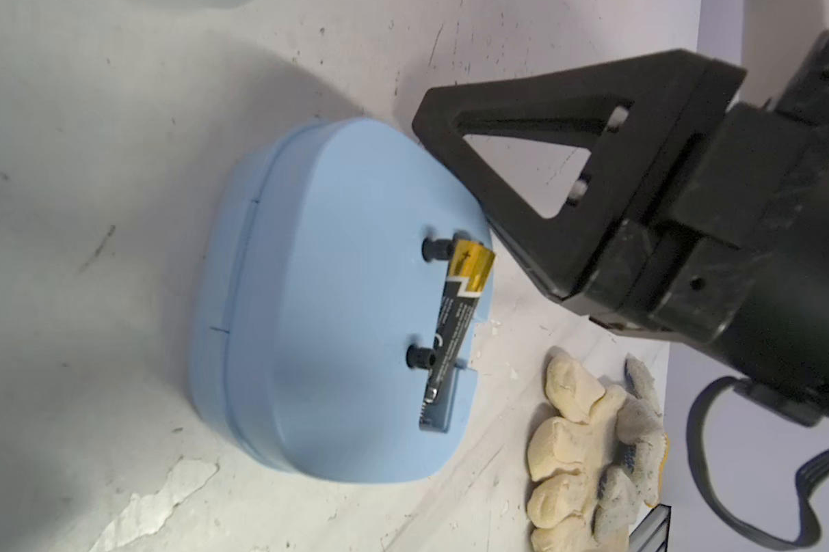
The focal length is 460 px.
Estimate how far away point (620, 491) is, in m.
0.367
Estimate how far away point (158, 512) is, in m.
0.124
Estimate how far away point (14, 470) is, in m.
0.100
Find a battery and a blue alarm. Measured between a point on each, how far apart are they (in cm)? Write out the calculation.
Battery: pixel (456, 322), depth ≈ 14.1 cm
Blue alarm: pixel (331, 307), depth ≈ 11.0 cm
Offset across the image ≈ 3.7 cm
Depth offset = 14.1 - 11.0 = 3.1 cm
Distance = √(offset across the image² + depth offset²) = √(3.7² + 3.1²) = 4.8 cm
